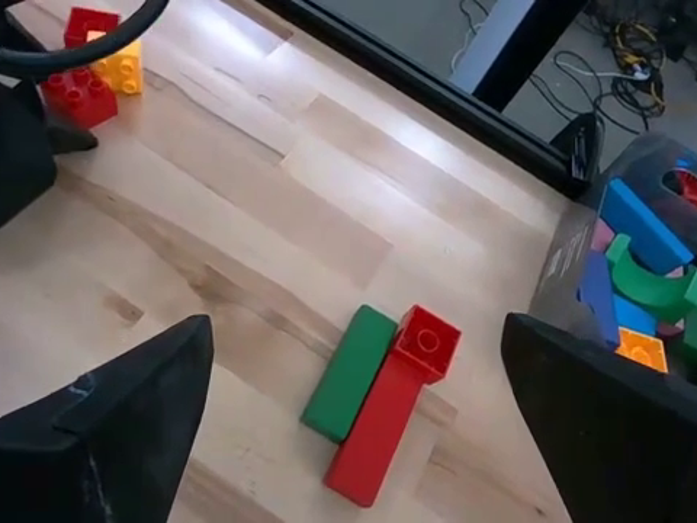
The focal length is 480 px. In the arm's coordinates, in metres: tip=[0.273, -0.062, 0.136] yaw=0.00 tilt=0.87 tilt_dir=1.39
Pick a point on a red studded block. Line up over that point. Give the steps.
Red studded block: at (80, 96)
Spot straight below the gripper: (280, 433)
Error right in the picture ~ -0.137 m
Error up in the picture ~ 0.190 m
Picture right, in the arm's axes = (cos(yaw), sin(yaw)) = (cos(0.00), sin(0.00)) = (1.000, 0.000)
Picture up, in the arm's axes = (-sin(yaw), cos(yaw)) = (0.000, 1.000)
Move = error right * picture right + error up * picture up = -0.137 * (1.000, 0.000) + 0.190 * (0.000, 1.000) = (-0.137, 0.190) m
New position = tip + move = (0.273, -0.062) + (-0.137, 0.190) = (0.136, 0.128) m
Length of the move = sqrt((-0.137)**2 + 0.190**2) = 0.234 m
Lined up already (within 0.02 m)? 0.234 >= 0.02, so no
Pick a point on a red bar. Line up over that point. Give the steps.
Red bar: at (353, 478)
Spot straight below the gripper: (280, 433)
Error right in the picture ~ 0.035 m
Error up in the picture ~ -0.021 m
Picture right, in the arm's axes = (cos(yaw), sin(yaw)) = (cos(0.00), sin(0.00)) = (1.000, 0.000)
Picture up, in the arm's axes = (-sin(yaw), cos(yaw)) = (0.000, 1.000)
Move = error right * picture right + error up * picture up = 0.035 * (1.000, 0.000) + (-0.021) * (0.000, 1.000) = (0.035, -0.021) m
New position = tip + move = (0.273, -0.062) + (0.035, -0.021) = (0.308, -0.083) m
Length of the move = sqrt(0.035**2 + (-0.021)**2) = 0.041 m
Lined up already (within 0.02 m)? 0.041 >= 0.02, so no
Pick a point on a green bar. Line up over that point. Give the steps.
Green bar: at (341, 391)
Spot straight below the gripper: (280, 433)
Error right in the picture ~ 0.030 m
Error up in the picture ~ 0.021 m
Picture right, in the arm's axes = (cos(yaw), sin(yaw)) = (cos(0.00), sin(0.00)) = (1.000, 0.000)
Picture up, in the arm's axes = (-sin(yaw), cos(yaw)) = (0.000, 1.000)
Move = error right * picture right + error up * picture up = 0.030 * (1.000, 0.000) + 0.021 * (0.000, 1.000) = (0.030, 0.021) m
New position = tip + move = (0.273, -0.062) + (0.030, 0.021) = (0.303, -0.041) m
Length of the move = sqrt(0.030**2 + 0.021**2) = 0.037 m
Lined up already (within 0.02 m)? 0.037 >= 0.02, so no
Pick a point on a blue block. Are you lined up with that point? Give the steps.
Blue block: at (661, 252)
Spot straight below the gripper: (280, 433)
Error right in the picture ~ 0.257 m
Error up in the picture ~ 0.124 m
Picture right, in the arm's axes = (cos(yaw), sin(yaw)) = (cos(0.00), sin(0.00)) = (1.000, 0.000)
Picture up, in the arm's axes = (-sin(yaw), cos(yaw)) = (0.000, 1.000)
Move = error right * picture right + error up * picture up = 0.257 * (1.000, 0.000) + 0.124 * (0.000, 1.000) = (0.257, 0.124) m
New position = tip + move = (0.273, -0.062) + (0.257, 0.124) = (0.530, 0.062) m
Length of the move = sqrt(0.257**2 + 0.124**2) = 0.285 m
Lined up (within 0.02 m)? 0.285 >= 0.02, so no
